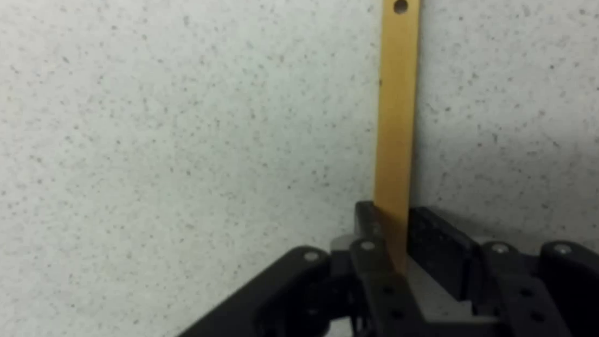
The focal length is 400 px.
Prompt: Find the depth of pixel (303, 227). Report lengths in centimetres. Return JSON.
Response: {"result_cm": 17.5}

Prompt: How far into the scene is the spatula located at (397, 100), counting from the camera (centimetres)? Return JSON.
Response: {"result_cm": 15.1}

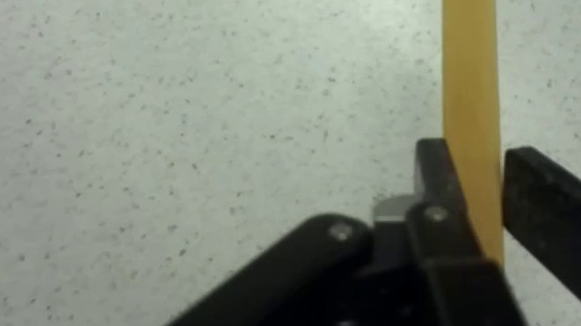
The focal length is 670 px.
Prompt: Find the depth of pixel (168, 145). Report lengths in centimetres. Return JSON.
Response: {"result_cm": 26.3}

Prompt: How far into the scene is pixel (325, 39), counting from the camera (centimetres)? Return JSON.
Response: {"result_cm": 26.6}

